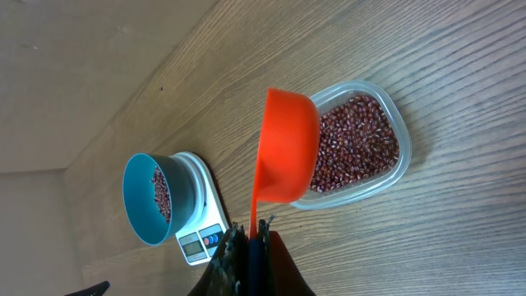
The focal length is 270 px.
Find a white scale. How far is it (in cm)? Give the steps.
Pixel: (200, 235)
Edge pixels: (197, 156), (204, 263)
Size in the image = √((204 - 197)² + (263 - 156)²) = 107 px
True size ≈ 21.1 cm
Depth = focal length · true size / size in the image = 270 · 21.1 / 107 = 53.2 cm
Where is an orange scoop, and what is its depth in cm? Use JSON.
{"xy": [289, 136], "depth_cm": 11.3}
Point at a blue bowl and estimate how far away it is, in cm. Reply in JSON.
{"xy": [154, 230], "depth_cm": 51.2}
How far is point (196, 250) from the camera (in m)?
0.532
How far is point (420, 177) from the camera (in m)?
0.303
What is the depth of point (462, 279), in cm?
28.5
